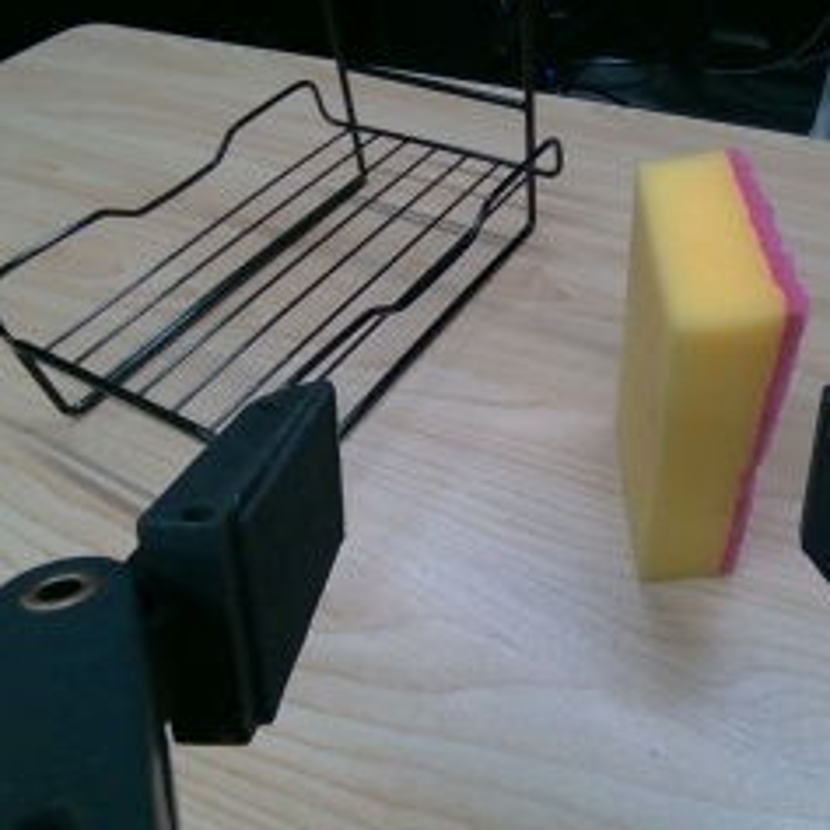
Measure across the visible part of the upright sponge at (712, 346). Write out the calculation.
Real span ≈ 12.5 cm
Edge pixels: (694, 576), (728, 150)
Span in the image = √((728 − 694)² + (576 − 150)²) = 427 px
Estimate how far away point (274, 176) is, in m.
0.429
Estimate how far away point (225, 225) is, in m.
0.399
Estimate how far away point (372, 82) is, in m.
0.503
